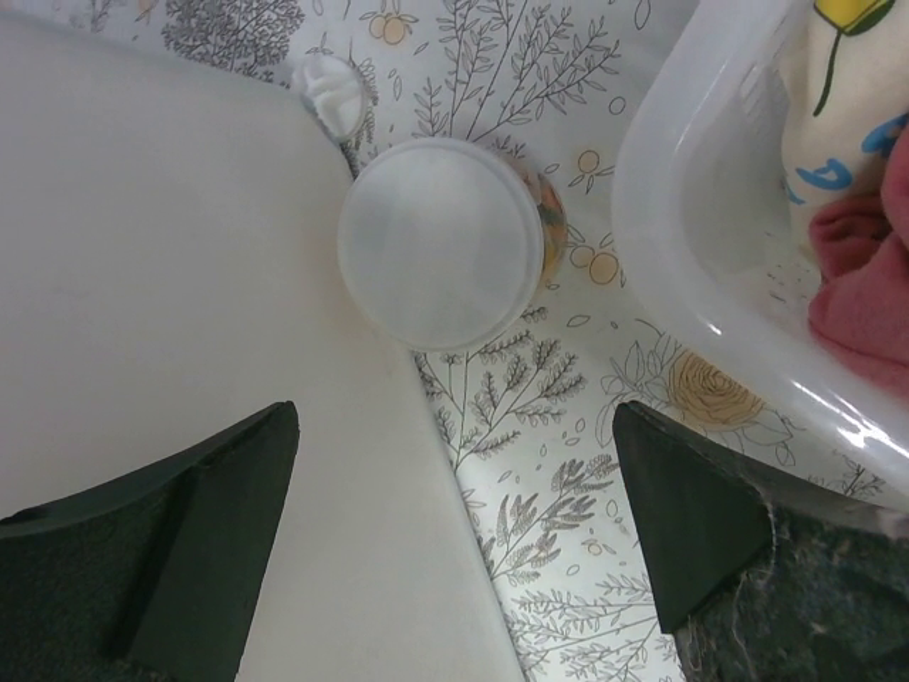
Q1. fingertips—the white-lidded tin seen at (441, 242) distance? Measure in cm.
A1. 5.4 centimetres.

